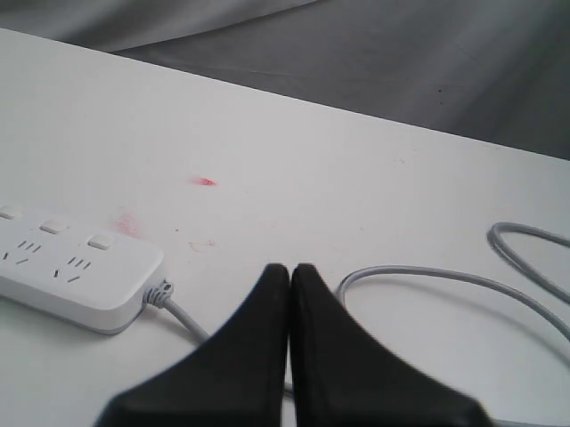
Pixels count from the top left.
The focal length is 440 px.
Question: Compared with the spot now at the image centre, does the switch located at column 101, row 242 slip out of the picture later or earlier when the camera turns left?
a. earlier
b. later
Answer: b. later

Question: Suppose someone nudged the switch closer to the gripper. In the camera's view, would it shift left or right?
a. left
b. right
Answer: b. right

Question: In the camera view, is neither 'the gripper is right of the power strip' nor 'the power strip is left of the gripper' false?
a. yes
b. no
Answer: a. yes

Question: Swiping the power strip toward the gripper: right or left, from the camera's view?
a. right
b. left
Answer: a. right

